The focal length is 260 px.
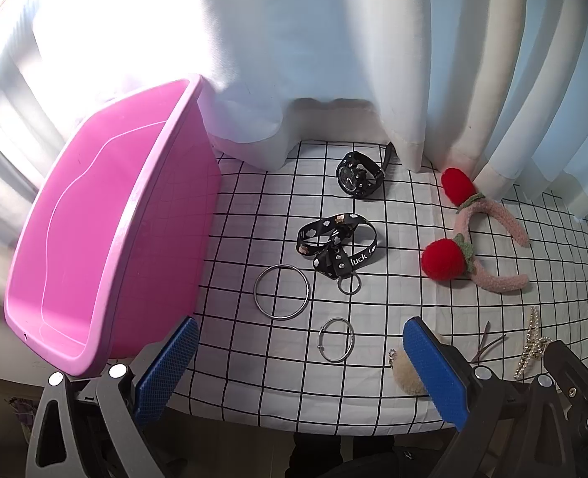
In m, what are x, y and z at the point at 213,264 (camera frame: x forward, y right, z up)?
(0.352, -0.116, -0.035)

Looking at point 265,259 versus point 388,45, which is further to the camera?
point 265,259

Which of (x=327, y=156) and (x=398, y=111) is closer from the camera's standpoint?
(x=398, y=111)

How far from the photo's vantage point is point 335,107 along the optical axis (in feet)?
1.219

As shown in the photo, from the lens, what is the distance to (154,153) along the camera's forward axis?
19.6 centimetres

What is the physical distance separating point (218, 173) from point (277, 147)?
0.106 meters

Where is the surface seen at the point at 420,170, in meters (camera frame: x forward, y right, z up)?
(0.383, 0.212, 0.118)

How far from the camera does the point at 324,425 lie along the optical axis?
243 millimetres

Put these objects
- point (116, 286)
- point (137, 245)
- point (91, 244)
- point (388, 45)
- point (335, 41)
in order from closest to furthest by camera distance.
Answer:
point (116, 286), point (137, 245), point (388, 45), point (335, 41), point (91, 244)

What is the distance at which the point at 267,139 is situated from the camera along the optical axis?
36.2cm

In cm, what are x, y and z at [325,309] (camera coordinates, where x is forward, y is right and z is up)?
(30.8, 3.9, -8.8)

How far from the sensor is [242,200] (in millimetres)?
395

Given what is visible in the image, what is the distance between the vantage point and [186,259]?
295 millimetres

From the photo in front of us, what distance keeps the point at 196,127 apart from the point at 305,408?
37.0 cm

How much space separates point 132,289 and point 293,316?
192 millimetres

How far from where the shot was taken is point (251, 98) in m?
0.299

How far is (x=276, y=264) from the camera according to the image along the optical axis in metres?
0.342

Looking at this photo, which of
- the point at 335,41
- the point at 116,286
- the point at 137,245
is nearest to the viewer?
the point at 116,286

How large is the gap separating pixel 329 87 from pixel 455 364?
1.276 ft

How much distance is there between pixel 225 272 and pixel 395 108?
32.5cm

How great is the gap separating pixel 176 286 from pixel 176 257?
3.3cm

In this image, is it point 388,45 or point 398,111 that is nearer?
point 388,45

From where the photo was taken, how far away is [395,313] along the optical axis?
294 mm
